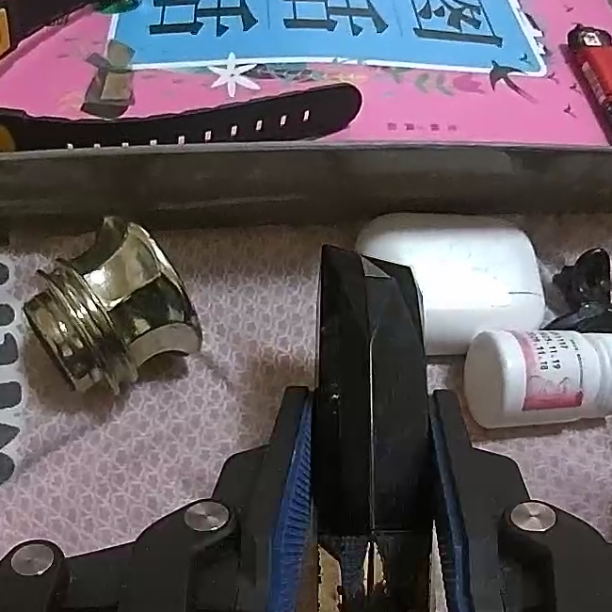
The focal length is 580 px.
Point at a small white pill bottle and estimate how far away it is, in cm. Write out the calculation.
Pixel: (552, 368)
Endpoints: (550, 330), (550, 426)
Size in pixels = 426 - 330 = 96 px
Real size ≈ 2.5 cm
Distance = focal length * real size / size in pixels = 580 * 2.5 / 96 = 15.1 cm
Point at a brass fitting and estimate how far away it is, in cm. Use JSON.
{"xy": [114, 307], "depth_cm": 11.9}
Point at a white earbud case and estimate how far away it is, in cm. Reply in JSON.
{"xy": [462, 269], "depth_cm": 16.3}
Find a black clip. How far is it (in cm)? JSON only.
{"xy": [589, 288], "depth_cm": 17.4}
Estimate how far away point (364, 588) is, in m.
0.094
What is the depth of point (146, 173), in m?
0.133
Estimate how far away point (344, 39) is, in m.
0.197
